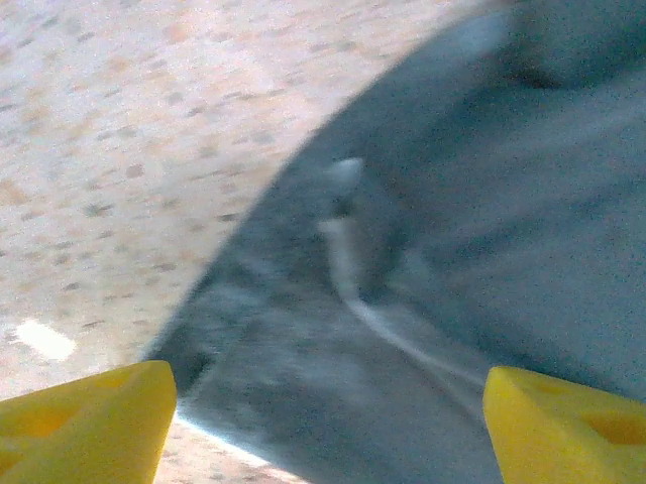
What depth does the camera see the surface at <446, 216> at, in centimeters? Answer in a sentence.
Looking through the camera, the surface at <446, 216> is about 13.5 cm away.

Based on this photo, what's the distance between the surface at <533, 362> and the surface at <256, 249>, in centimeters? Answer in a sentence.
The actual distance between the surface at <533, 362> and the surface at <256, 249> is close to 11.3 cm.

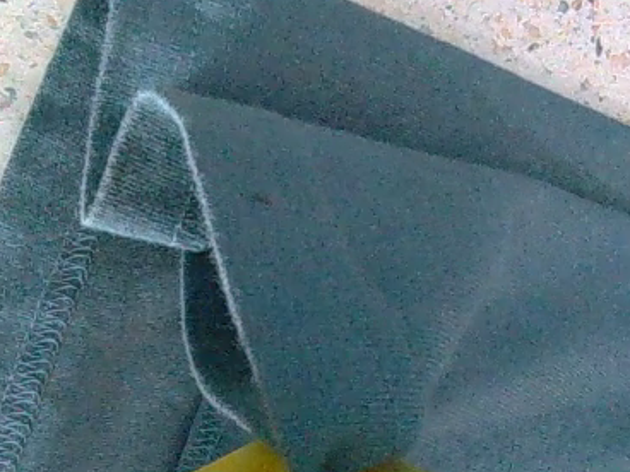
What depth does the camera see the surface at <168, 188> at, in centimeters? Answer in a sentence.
Looking through the camera, the surface at <168, 188> is about 11.6 cm away.

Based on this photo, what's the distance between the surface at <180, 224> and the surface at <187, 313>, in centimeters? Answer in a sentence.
The actual distance between the surface at <180, 224> and the surface at <187, 313> is close to 2.2 cm.

